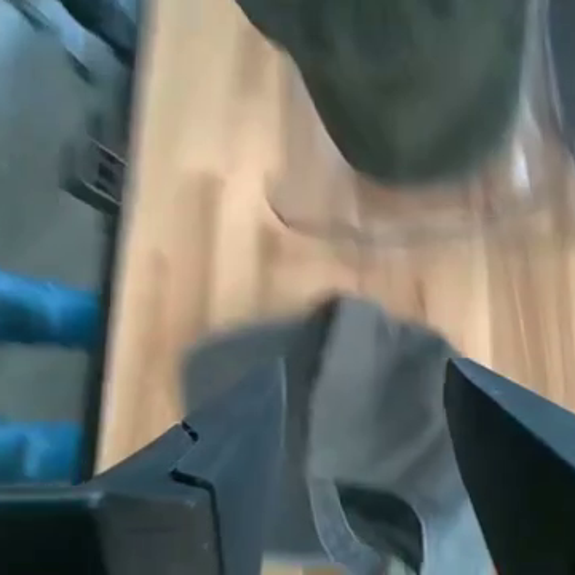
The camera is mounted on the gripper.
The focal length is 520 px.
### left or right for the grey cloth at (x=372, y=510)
right

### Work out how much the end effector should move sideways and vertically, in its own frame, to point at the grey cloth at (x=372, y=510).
0.019 meters right, 0.179 meters down

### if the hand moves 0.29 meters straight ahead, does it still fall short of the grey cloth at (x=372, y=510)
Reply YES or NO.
NO

